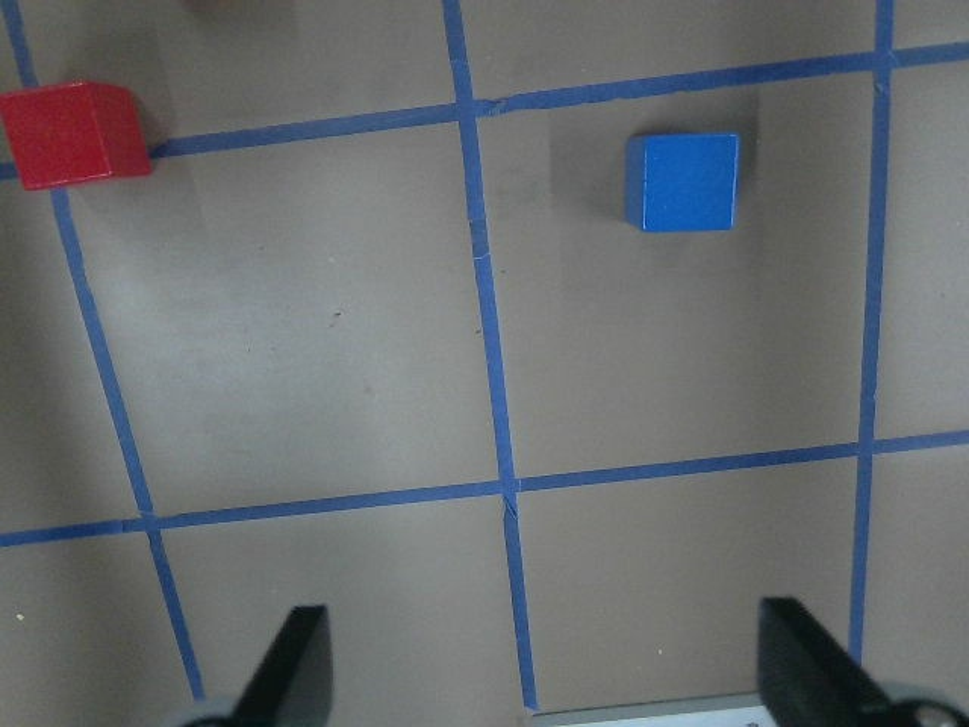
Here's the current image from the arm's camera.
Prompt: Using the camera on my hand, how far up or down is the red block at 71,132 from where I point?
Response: Aligning the fingers with the red block at 71,132, as seen in the wrist camera, takes a vertical move of 15.9 centimeters up.

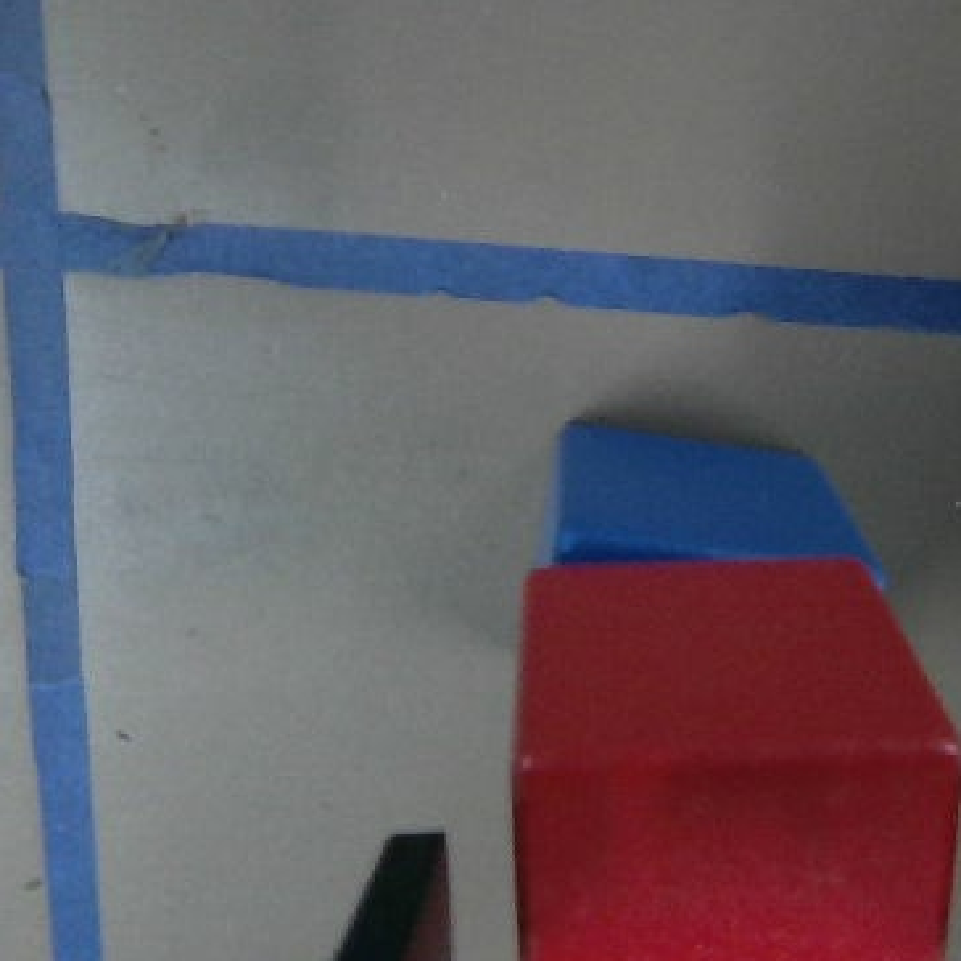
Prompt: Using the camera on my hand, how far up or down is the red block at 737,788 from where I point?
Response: Aligning the fingers with the red block at 737,788, as seen in the wrist camera, takes a vertical move of 2.7 centimeters up.

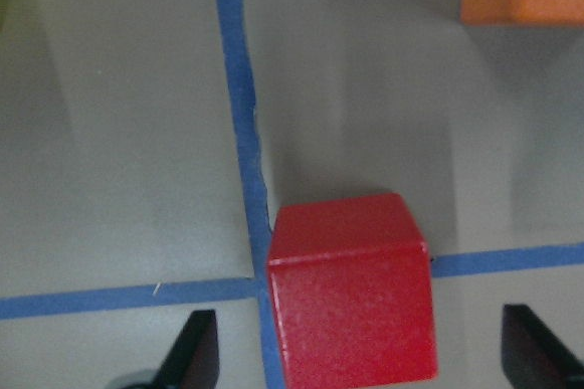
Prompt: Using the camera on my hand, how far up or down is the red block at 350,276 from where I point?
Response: Aligning the fingers with the red block at 350,276, as seen in the wrist camera, takes a vertical move of 2.3 centimeters up.

